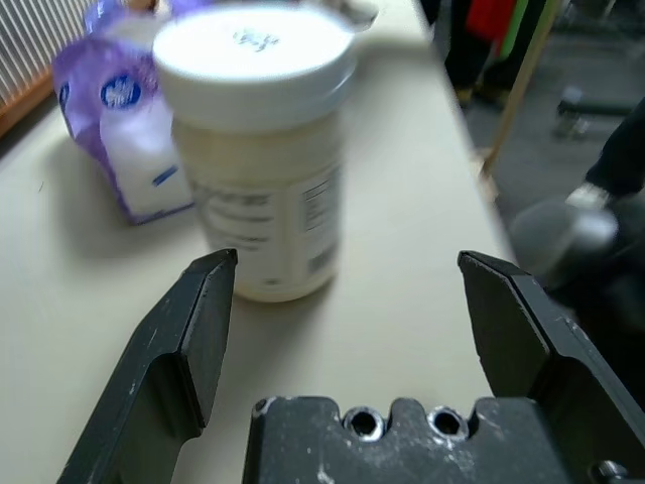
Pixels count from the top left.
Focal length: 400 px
Input: Please tell me the depth of the surface at 486,335 as seen from the camera.
Output: 9.6 cm
Input: Can you tell how far the surface at 608,251 is from the camera?
Output: 33.0 cm
Input: depth check: the surface at 323,144 vs the surface at 362,365, which is farther
Output: The surface at 362,365
Input: The surface at 178,436 is how far from the camera?
Output: 7.3 cm
Input: How much more distant from the viewpoint is the surface at 316,157 than the surface at 577,430?
Output: 4.8 cm
